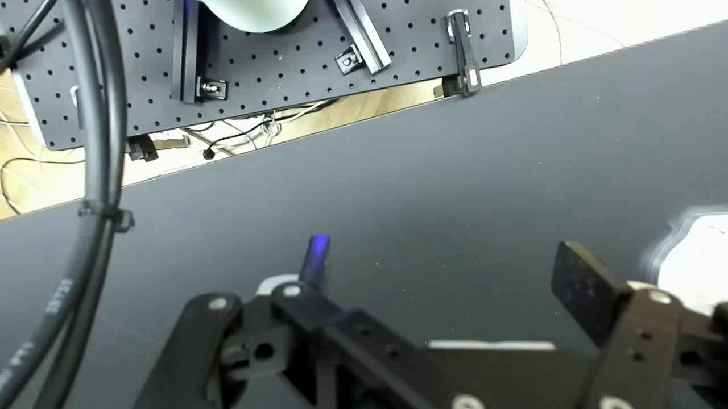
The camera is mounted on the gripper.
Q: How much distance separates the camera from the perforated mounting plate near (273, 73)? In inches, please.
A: 21.5 inches.
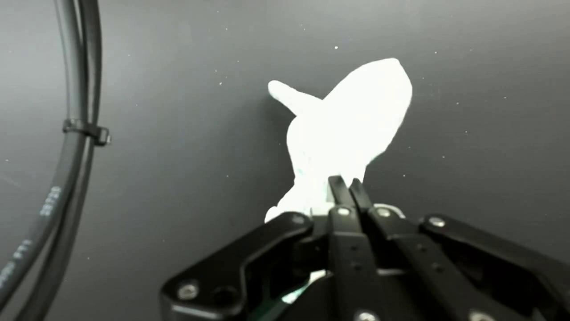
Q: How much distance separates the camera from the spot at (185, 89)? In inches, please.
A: 12.6 inches.
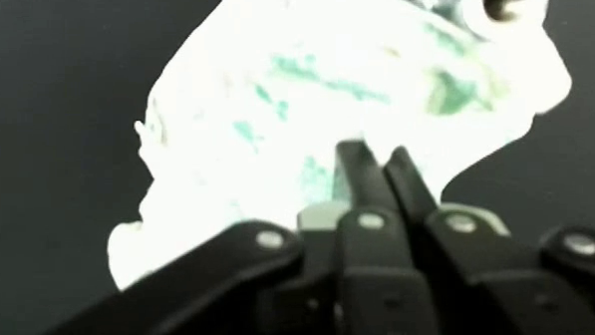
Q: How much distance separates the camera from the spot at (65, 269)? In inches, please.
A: 14.2 inches.
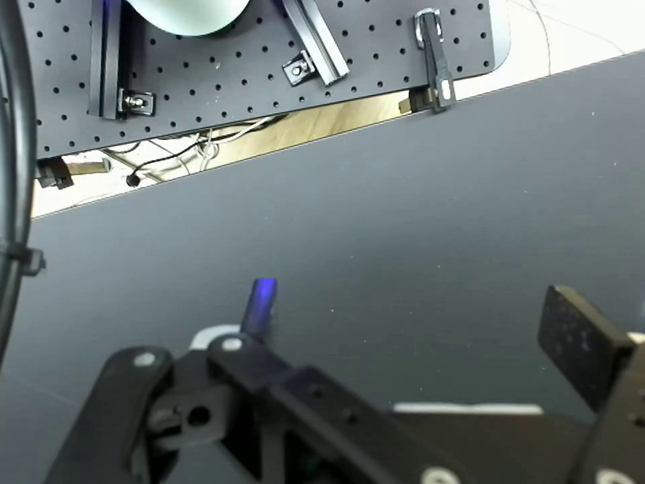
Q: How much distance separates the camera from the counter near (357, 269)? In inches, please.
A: 23.9 inches.
